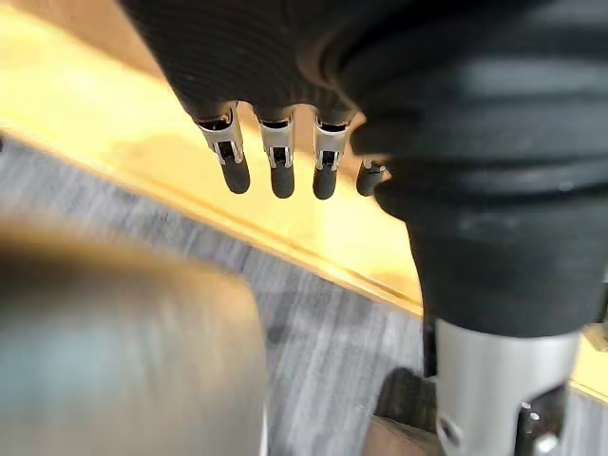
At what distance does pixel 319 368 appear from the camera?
529 mm

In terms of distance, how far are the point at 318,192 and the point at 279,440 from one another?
1.604ft

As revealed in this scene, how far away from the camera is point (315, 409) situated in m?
0.512

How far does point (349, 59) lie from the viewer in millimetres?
57

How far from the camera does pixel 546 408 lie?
4.8 centimetres

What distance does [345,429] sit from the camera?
1.715 ft

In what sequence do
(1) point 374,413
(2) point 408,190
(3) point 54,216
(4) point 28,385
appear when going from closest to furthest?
(2) point 408,190 → (4) point 28,385 → (3) point 54,216 → (1) point 374,413

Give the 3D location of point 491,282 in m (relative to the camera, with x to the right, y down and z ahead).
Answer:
(0.031, 0.008, 0.049)

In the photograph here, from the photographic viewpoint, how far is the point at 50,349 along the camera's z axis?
0.097 m

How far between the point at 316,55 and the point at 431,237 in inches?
1.76

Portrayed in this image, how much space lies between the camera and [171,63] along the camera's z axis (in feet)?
0.249

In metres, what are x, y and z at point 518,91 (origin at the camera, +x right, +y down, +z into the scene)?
(0.031, -0.022, 0.043)

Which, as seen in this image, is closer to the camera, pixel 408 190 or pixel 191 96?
pixel 408 190

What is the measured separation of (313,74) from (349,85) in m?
0.012

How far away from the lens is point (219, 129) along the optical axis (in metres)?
0.118

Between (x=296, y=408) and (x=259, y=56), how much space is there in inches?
21.82

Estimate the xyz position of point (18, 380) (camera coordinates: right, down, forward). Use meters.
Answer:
(-0.092, 0.046, 0.088)

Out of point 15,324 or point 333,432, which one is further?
point 333,432

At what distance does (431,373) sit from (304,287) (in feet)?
1.614

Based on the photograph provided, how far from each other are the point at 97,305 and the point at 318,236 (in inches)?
10.44

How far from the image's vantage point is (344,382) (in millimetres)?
540

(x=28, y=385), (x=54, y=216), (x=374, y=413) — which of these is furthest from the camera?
(x=374, y=413)

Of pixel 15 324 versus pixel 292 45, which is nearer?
pixel 292 45
